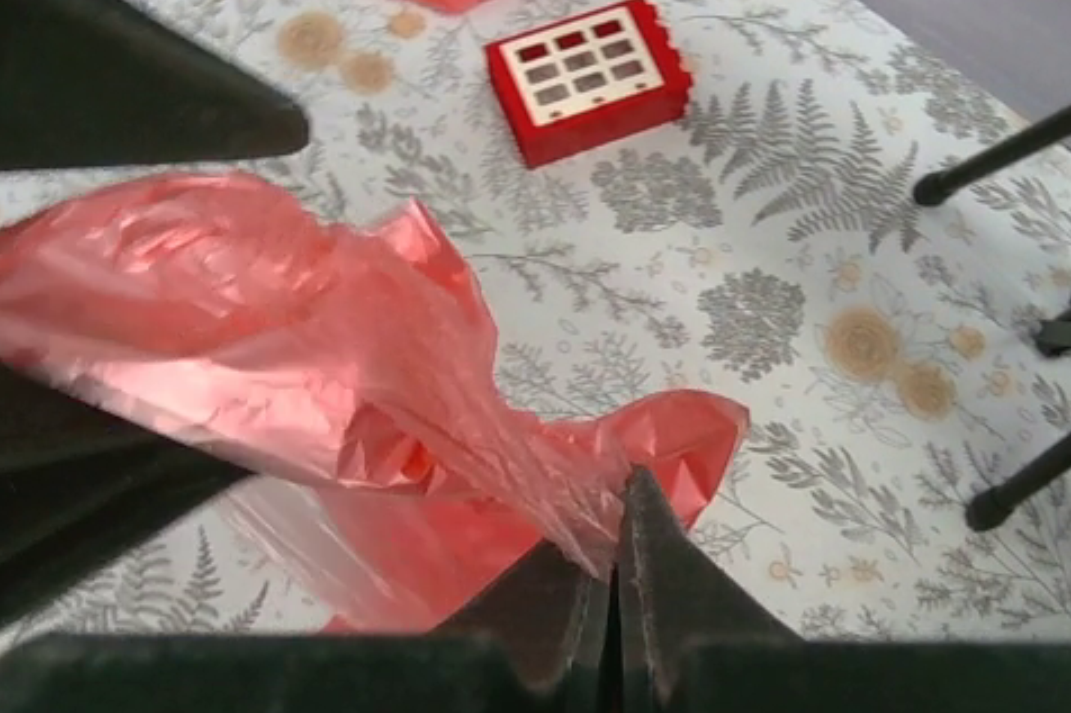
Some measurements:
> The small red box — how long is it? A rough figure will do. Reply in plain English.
Measured along its longest side, the small red box is about 100 mm.
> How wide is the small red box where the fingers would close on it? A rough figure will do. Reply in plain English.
The breadth of the small red box is about 69 mm.
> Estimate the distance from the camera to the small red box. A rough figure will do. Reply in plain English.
The distance between the lens and the small red box is 474 mm.
